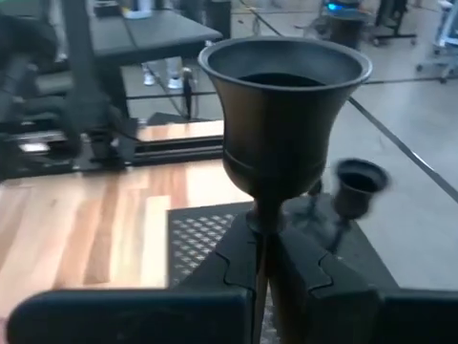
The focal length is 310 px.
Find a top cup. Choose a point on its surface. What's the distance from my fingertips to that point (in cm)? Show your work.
Where the fingertips would meet: pixel (261, 227), depth ~ 10.9 cm
Top cup: pixel (283, 105), depth ~ 6.9 cm
Ahead = object depth - fingertip depth = 6.9 - 10.9 = -4.0 cm
Right of the fingertips ~ 0.1 cm
Down from the fingertips ~ -3.4 cm
Distance = sqrt(ahead**2 + right**2 + down**2) = sqrt((-4.0)**2 + 0.1**2 + (-3.4)**2) = 5.3 cm
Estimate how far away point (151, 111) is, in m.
2.753
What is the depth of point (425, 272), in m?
1.463
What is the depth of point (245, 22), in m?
4.686
